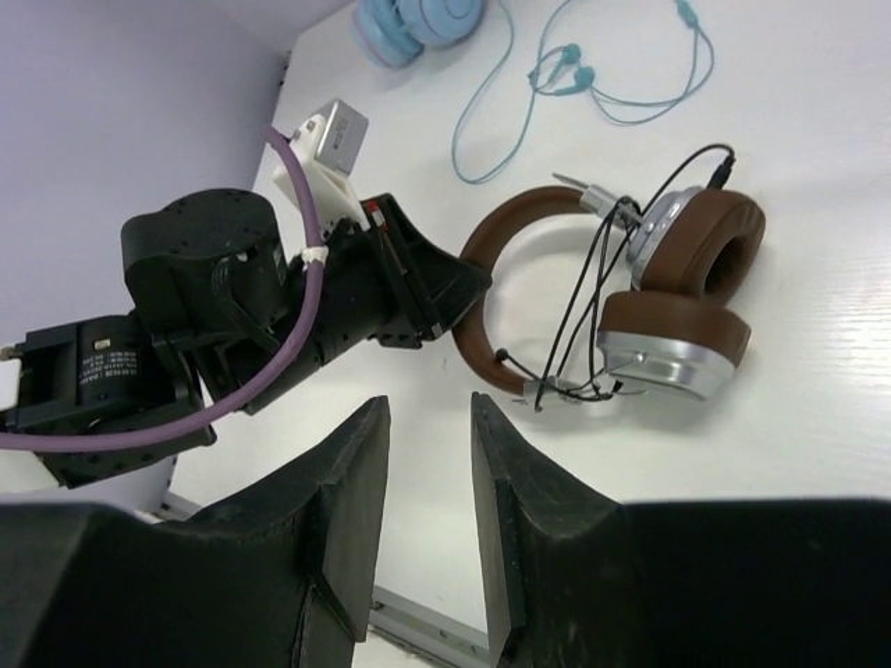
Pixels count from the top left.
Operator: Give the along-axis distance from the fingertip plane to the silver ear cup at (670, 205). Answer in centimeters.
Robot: 16.4
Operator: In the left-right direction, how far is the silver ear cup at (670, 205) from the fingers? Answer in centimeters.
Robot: 12.6 right
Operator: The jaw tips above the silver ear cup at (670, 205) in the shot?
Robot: no
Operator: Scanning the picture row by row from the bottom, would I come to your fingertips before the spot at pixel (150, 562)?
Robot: no
